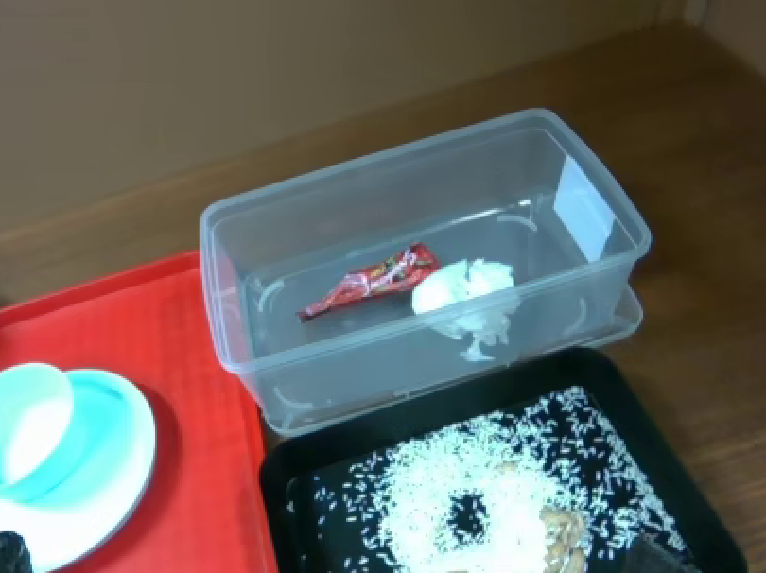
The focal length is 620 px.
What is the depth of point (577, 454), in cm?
44.2
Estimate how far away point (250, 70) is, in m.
0.661
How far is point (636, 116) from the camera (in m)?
0.640
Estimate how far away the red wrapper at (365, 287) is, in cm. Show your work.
True size: about 13.1 cm
Edges: (300, 316), (433, 257)
Size in the image = sqrt((433 - 300)^2 + (316 - 257)^2) = 145 px
Depth = focal length * true size / size in the image = 620 * 13.1 / 145 = 56.0 cm
